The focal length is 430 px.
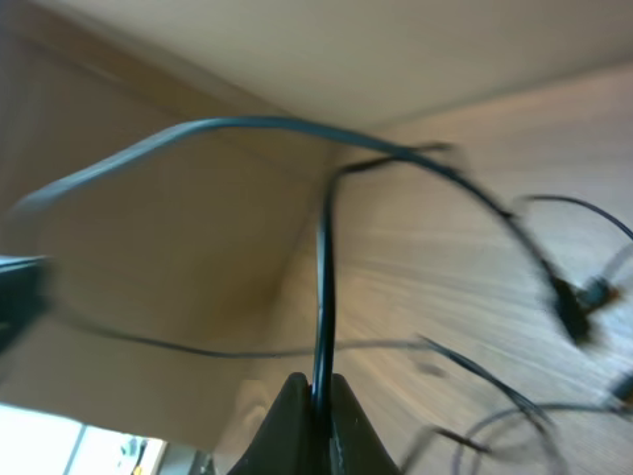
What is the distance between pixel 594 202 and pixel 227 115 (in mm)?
715

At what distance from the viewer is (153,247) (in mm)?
888

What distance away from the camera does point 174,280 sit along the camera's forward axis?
0.908 meters

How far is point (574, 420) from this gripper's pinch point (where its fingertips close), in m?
0.306

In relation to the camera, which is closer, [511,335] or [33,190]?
[511,335]

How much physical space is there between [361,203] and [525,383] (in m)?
0.447

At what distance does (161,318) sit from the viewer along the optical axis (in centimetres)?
91.1

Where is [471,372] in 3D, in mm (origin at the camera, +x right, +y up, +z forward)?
(150, -131, 412)

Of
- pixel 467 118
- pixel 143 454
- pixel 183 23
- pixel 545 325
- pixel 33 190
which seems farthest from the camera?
pixel 143 454

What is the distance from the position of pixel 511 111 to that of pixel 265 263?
61.3cm

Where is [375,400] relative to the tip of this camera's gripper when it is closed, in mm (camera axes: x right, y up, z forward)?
(72, -168, 435)

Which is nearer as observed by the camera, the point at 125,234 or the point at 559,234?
the point at 559,234

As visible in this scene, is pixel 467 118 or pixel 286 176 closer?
pixel 467 118

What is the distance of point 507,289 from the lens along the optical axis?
16.12 inches

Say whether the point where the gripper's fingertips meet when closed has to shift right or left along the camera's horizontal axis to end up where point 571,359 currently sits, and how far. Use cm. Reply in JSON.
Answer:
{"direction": "right", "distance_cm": 19.9}

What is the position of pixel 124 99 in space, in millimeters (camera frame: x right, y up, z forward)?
(-377, 271, 836)

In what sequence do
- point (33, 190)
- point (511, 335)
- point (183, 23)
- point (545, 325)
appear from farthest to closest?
point (33, 190) → point (183, 23) → point (511, 335) → point (545, 325)

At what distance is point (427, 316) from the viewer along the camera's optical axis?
1.633 feet

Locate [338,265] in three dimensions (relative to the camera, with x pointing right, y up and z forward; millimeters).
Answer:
(38, -50, 754)

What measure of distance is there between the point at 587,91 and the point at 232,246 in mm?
707

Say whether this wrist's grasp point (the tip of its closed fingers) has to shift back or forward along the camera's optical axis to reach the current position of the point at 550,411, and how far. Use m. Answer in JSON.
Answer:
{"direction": "forward", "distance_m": 0.236}

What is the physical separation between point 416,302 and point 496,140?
215 millimetres

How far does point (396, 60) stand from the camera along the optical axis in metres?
0.546

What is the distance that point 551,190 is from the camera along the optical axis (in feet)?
1.321

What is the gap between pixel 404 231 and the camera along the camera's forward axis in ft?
1.989

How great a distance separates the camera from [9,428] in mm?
2127

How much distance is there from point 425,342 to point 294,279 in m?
0.463
